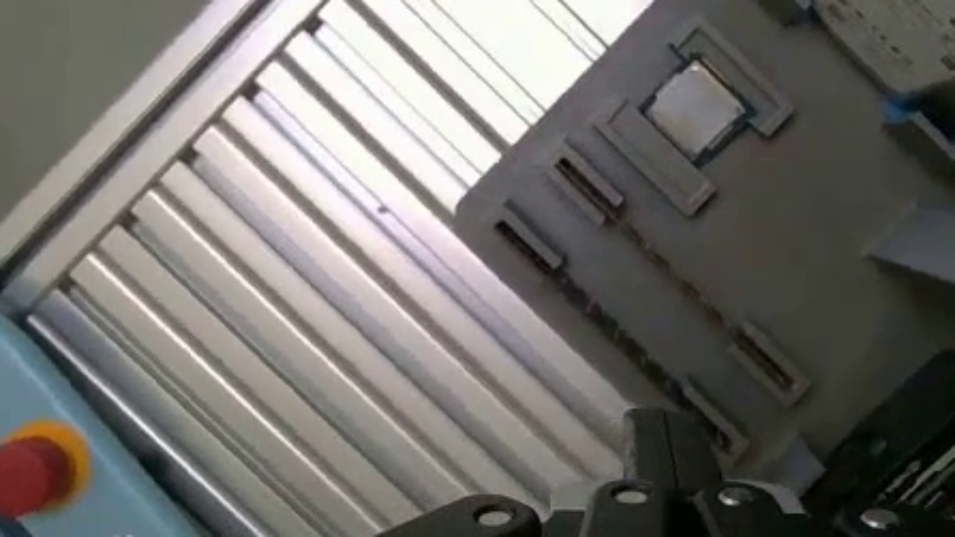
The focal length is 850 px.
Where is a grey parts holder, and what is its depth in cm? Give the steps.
Location: (690, 212)
Edges: (609, 375), (881, 104)
Size in pixels = √((881 - 609)² + (375 - 104)²) = 384 px
Real size ≈ 16.6 cm
Depth = focal length · real size / size in pixels = 850 · 16.6 / 384 = 36.7 cm
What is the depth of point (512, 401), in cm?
37.8
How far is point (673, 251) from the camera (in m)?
0.367
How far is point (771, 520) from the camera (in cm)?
10.7
